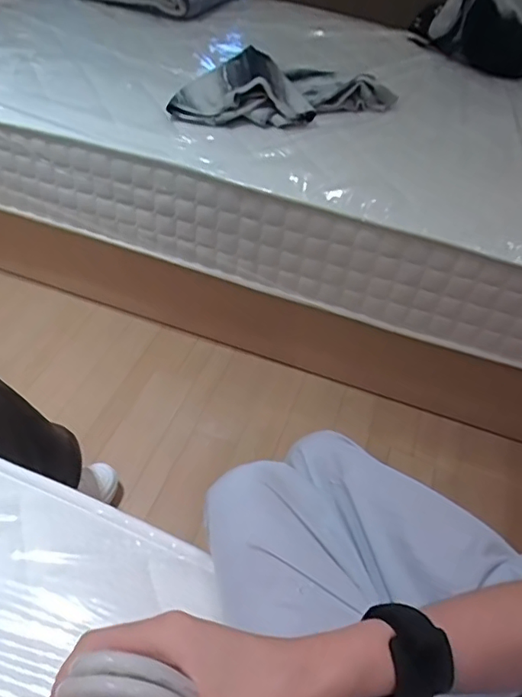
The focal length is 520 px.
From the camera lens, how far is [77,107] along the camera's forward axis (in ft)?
3.806

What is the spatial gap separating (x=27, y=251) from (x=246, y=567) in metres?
1.177

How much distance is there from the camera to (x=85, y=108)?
3.793ft

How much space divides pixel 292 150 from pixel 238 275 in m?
0.287

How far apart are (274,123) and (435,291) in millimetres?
506

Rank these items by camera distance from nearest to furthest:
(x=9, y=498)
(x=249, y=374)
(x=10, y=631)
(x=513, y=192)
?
(x=10, y=631)
(x=9, y=498)
(x=513, y=192)
(x=249, y=374)

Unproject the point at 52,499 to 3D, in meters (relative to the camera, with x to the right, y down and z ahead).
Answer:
(-0.222, 0.160, 0.554)

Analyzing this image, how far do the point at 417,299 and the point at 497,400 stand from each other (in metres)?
0.337

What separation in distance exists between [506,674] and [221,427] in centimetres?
92.2

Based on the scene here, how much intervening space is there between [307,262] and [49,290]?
0.757 meters

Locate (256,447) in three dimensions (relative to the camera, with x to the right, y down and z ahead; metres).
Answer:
(-0.010, 0.227, 1.198)

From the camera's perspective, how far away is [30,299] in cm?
140.9

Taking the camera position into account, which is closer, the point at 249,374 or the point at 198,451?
the point at 198,451

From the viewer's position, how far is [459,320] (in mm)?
1030

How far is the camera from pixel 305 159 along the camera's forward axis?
109.2 cm

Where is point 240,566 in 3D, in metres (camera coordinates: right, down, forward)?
(-0.019, 0.196, 0.468)

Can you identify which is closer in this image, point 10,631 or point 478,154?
point 10,631

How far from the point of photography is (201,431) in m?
1.172

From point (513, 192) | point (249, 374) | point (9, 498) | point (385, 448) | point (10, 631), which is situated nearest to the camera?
point (10, 631)

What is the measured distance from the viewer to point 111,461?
1102mm

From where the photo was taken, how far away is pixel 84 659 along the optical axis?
0.217m

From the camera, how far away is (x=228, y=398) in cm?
122.7
